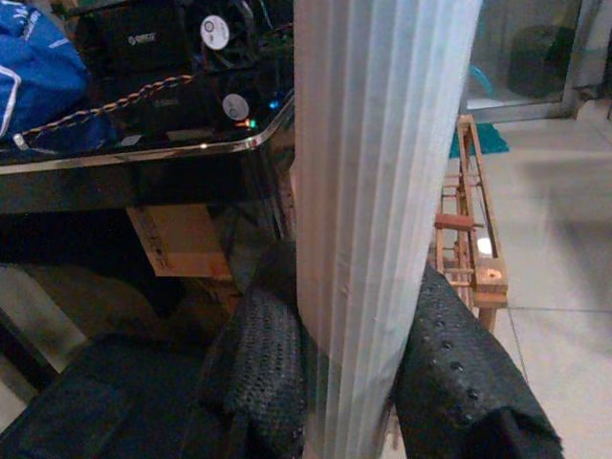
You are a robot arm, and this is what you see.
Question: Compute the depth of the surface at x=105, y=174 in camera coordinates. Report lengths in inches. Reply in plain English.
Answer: The estimated depth of the surface at x=105, y=174 from the camera is 17.2 in.

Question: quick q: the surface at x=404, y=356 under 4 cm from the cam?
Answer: no

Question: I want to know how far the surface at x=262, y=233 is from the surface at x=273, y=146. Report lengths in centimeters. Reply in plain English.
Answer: Measured in 3D, the distance from the surface at x=262, y=233 to the surface at x=273, y=146 is 10.0 cm.

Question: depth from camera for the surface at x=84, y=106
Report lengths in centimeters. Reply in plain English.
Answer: The range from the camera to the surface at x=84, y=106 is 65.9 cm.

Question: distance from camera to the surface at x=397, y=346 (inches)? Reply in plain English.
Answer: The z-distance from the camera to the surface at x=397, y=346 is 2.6 in.

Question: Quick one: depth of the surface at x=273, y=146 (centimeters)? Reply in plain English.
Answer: The surface at x=273, y=146 is at a depth of 42.0 cm.

